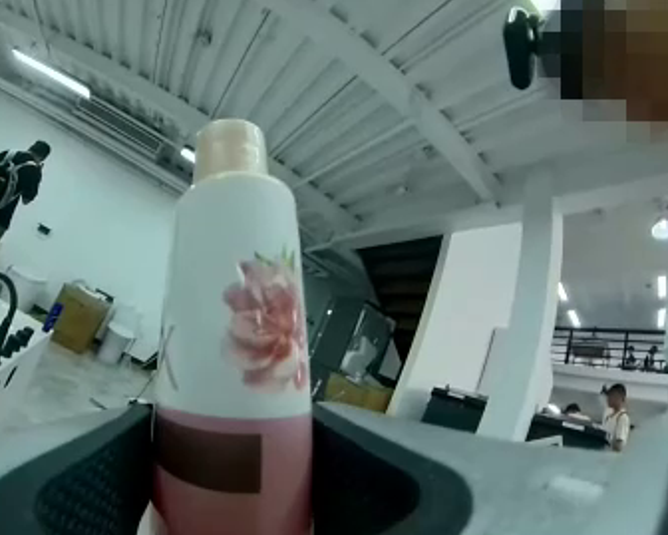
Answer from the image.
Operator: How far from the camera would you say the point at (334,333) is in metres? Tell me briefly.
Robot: Roughly 3.55 m from the viewpoint.
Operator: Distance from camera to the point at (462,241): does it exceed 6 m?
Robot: No.
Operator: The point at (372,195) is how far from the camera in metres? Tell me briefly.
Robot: Estimated at 3.29 m.
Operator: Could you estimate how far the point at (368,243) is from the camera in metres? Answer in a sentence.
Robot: It's about 3.77 m away.
